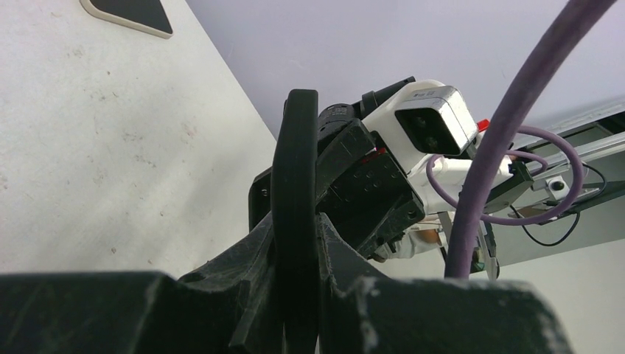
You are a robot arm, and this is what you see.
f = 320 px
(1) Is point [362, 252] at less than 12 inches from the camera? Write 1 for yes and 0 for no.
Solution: 1
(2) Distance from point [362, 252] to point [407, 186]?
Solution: 2.4 inches
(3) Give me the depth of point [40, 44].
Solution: 12.7 inches
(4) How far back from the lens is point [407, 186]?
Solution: 9.5 inches
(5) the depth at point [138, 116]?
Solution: 16.1 inches
